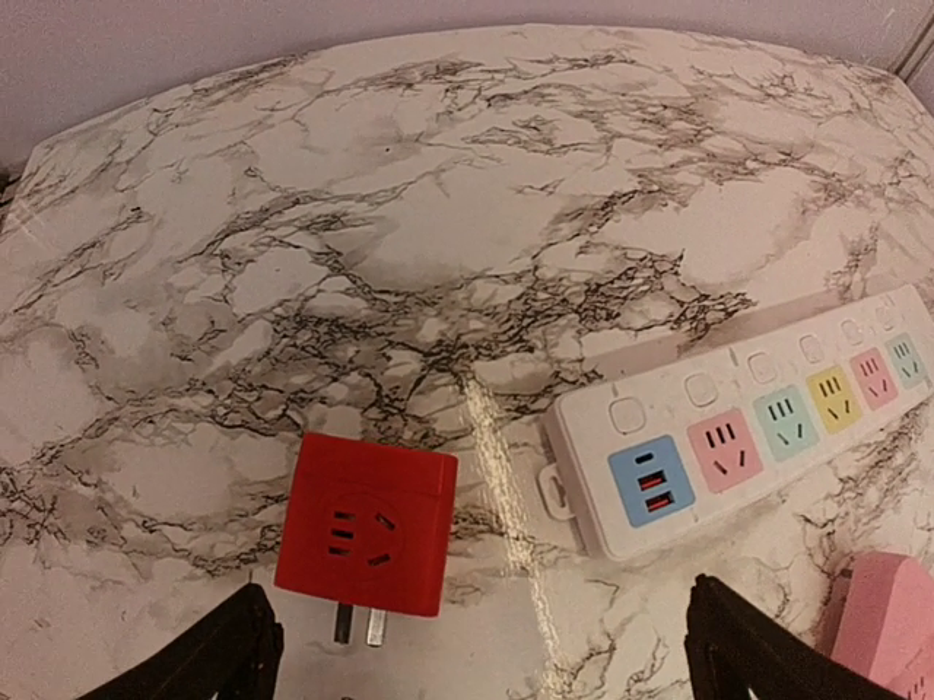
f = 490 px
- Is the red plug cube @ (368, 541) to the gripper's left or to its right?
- Easy: left.
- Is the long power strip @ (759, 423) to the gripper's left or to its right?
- Easy: right.
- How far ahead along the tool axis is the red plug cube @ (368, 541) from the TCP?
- Roughly 2.2 in.
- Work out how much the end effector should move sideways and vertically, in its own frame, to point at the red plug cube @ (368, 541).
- Aligning the claw with the red plug cube @ (368, 541) in the gripper's own frame takes 1.5 in to the left and 1.4 in down.
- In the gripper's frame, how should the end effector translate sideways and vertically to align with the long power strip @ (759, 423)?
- Move the gripper 5.4 in to the right and 1.2 in down.
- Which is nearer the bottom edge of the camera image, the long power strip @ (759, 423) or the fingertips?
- The fingertips are closer to the bottom edge than the long power strip @ (759, 423).
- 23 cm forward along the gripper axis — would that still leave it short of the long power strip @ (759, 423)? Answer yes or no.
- no
